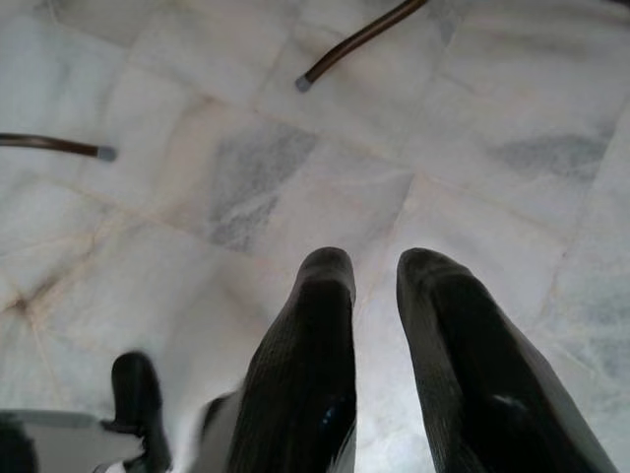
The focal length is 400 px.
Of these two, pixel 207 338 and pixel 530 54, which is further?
pixel 530 54

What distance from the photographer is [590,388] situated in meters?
0.63

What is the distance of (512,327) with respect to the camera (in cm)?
6.7

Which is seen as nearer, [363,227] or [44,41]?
[363,227]

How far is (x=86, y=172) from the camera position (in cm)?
73.6

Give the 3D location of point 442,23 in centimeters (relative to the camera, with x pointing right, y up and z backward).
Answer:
(24.4, 40.8, -77.3)

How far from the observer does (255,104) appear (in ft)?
2.44

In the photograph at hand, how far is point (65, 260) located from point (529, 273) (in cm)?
80.4

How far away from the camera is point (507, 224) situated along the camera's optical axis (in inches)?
26.94

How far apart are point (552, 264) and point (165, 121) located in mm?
736

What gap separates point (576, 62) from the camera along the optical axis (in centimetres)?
77.1

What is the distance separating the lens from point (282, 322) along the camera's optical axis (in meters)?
0.07

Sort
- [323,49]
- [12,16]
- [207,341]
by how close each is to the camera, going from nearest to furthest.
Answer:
1. [207,341]
2. [323,49]
3. [12,16]

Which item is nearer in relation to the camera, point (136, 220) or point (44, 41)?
point (136, 220)

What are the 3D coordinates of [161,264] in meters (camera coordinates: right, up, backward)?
(-0.270, -0.055, -0.691)

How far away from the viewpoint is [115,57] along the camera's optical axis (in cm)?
81.5

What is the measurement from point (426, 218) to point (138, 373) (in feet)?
1.68

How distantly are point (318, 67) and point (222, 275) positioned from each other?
39.8 centimetres

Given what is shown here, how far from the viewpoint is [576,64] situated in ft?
2.52

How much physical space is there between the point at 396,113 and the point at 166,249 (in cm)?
47.8

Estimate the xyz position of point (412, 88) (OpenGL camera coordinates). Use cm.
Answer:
(17.8, 26.8, -73.9)

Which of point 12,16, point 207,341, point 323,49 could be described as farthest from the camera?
point 12,16

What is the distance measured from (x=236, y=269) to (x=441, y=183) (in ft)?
1.27
